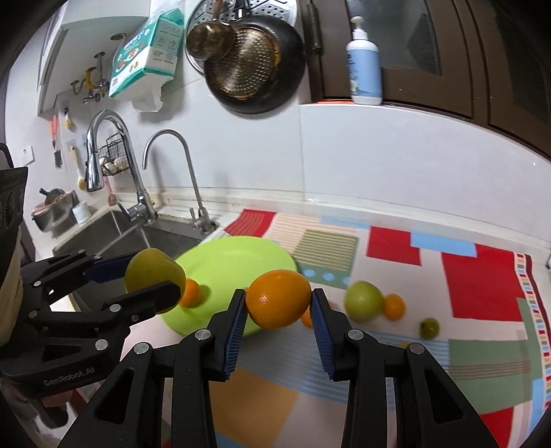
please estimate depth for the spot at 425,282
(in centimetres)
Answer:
The scene depth at the spot at 425,282 is 27.7 cm.
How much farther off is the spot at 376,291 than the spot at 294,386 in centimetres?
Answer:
The additional distance from the camera to the spot at 376,291, beyond the spot at 294,386, is 4.4 cm.
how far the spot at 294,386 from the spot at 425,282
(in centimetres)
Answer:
Measured point to point, the spot at 294,386 and the spot at 425,282 are 25.3 cm apart.
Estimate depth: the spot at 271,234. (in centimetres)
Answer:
The spot at 271,234 is at a depth of 43.5 cm.
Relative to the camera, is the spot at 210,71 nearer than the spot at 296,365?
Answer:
no
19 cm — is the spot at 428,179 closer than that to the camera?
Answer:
no
